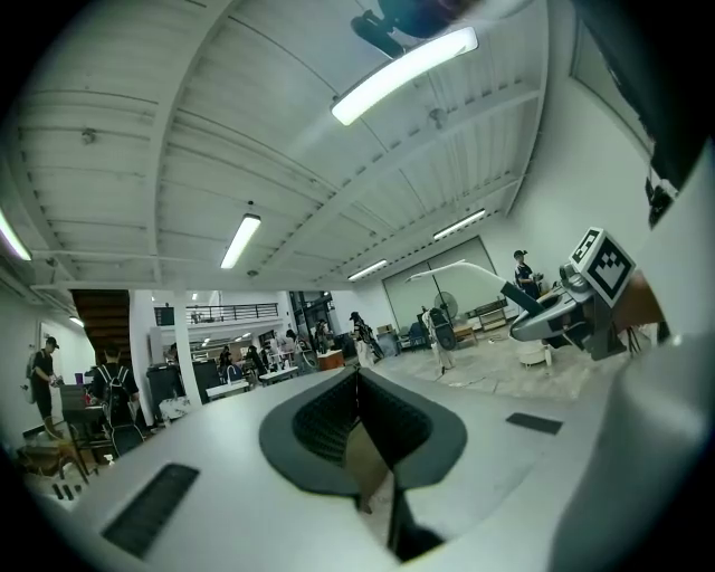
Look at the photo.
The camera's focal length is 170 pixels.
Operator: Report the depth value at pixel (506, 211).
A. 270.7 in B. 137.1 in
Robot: B
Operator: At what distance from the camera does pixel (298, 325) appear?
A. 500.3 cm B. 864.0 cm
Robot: A
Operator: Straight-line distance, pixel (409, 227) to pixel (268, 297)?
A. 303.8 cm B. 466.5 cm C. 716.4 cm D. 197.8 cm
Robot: B
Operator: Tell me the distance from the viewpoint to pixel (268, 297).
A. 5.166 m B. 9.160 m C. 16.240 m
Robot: A
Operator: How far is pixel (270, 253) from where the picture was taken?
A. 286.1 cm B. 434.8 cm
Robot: A
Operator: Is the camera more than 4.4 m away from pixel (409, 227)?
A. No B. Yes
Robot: A
